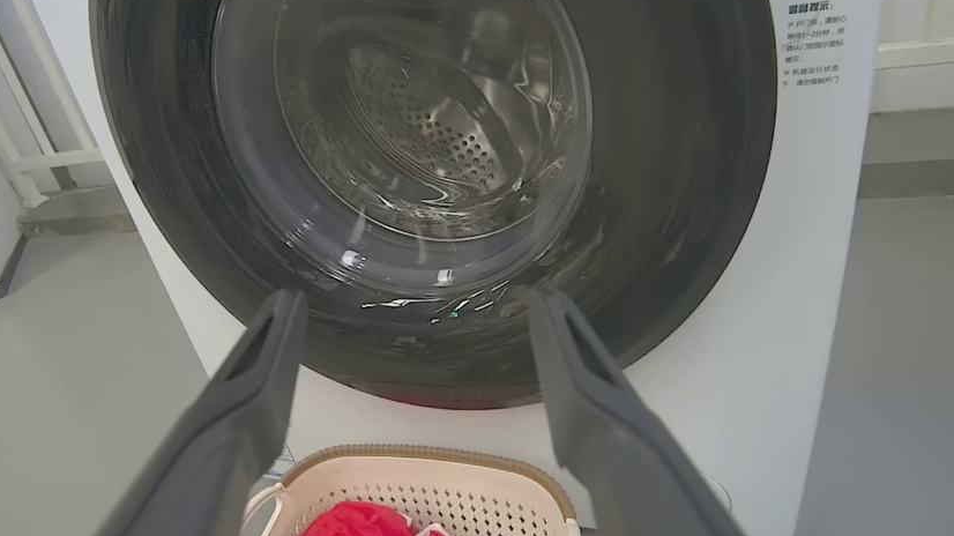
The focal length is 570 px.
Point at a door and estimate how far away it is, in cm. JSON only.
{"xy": [666, 88], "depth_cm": 29.6}
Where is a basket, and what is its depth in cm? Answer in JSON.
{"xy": [459, 491], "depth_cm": 51.0}
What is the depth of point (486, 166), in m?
0.430
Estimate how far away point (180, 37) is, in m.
0.410
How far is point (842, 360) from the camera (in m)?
0.654
